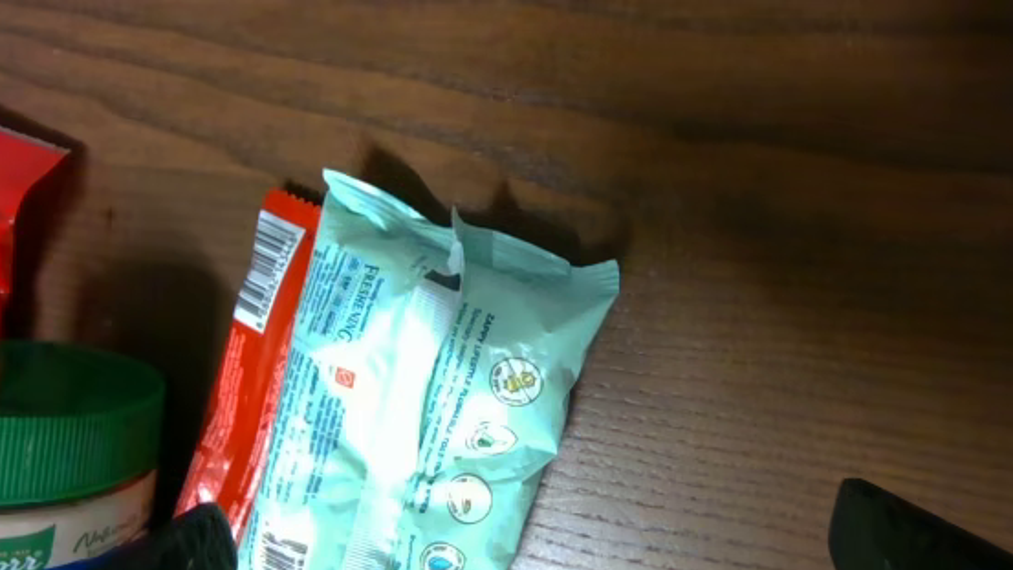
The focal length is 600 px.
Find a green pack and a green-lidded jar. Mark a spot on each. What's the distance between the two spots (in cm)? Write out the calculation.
Green pack: at (451, 317), depth ≈ 14.2 cm
Green-lidded jar: at (48, 405), depth ≈ 15.4 cm
Offset in the image plane ≈ 10.9 cm
Depth offset = 15.4 - 14.2 = 1.2 cm
Distance = √(offset in the image plane² + depth offset²) = √(10.9² + 1.2²) = 11.0 cm
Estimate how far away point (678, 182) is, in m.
0.150
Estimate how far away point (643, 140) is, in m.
0.152
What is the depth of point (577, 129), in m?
0.155
